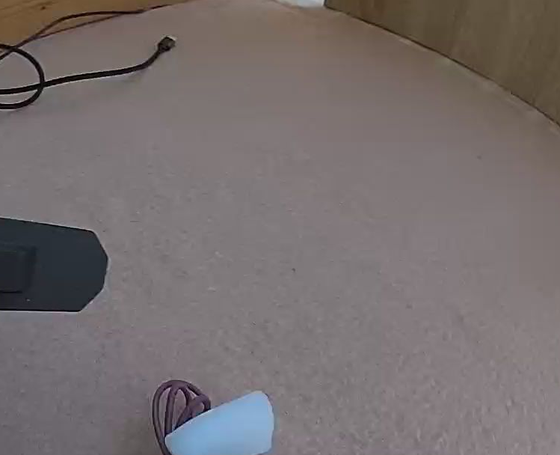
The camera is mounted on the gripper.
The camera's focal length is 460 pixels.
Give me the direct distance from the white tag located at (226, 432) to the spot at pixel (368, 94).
About 264 mm, straight-line.
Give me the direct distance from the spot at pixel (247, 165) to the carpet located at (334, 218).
About 53 mm, straight-line.
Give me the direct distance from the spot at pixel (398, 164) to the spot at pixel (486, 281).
About 84 mm, straight-line.
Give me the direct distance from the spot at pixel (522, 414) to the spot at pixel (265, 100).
About 224 mm, straight-line.
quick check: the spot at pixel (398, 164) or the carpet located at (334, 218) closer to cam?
The carpet located at (334, 218), it seems.
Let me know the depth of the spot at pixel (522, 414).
Around 141 mm.
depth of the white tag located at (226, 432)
The camera is 109 mm from the white tag located at (226, 432).
